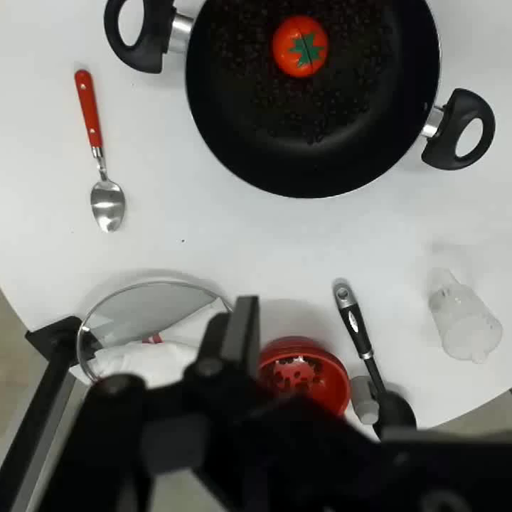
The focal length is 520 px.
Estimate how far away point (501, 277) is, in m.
0.72
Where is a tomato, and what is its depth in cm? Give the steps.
Position in the image: (299, 36)
Endpoints: (272, 46), (328, 46)
Apparent size = 328 − 272 = 56 px
Physical size ≈ 5.7 cm
Distance = focal length × physical size / apparent size = 520 × 5.7 / 56 = 52.9 cm
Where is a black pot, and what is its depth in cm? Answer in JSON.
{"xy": [299, 164], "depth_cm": 60.1}
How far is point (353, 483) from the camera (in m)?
0.08
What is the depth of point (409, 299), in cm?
73.9
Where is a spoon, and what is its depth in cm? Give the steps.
Position in the image: (107, 196)
Endpoints: (75, 72), (115, 230)
Apparent size = √((115 − 75)² + (230 − 72)²) = 163 px
Physical size ≈ 19.3 cm
Distance = focal length × physical size / apparent size = 520 × 19.3 / 163 = 61.6 cm
